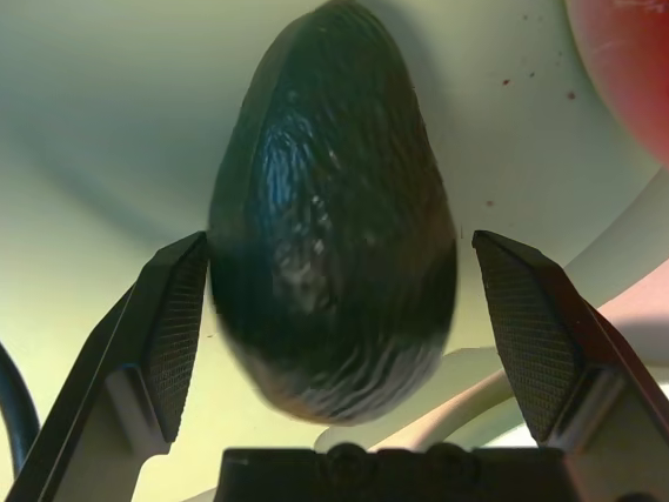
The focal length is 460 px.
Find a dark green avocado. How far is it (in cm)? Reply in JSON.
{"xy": [332, 246], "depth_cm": 9.4}
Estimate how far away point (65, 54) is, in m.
0.117
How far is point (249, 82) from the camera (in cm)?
12.6
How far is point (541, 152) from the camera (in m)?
0.145
